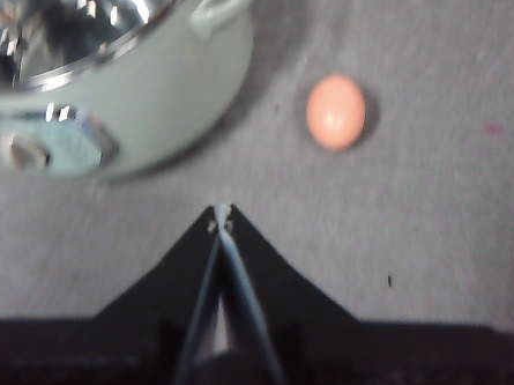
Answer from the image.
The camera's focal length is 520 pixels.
(1) Quick one: lateral offset from the jaws to the egg?
Solution: right 8.3 centimeters
(2) How far must the end effector move forward until its tips are level with the egg?
Solution: 23.2 centimeters
